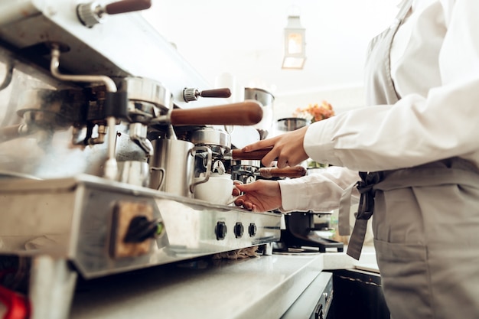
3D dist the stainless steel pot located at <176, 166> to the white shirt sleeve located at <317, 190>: 0.505 metres
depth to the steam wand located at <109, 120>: 0.685 metres
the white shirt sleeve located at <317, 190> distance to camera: 1.201 metres
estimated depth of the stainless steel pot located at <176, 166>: 0.836 metres
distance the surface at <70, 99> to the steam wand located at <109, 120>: 0.182 metres
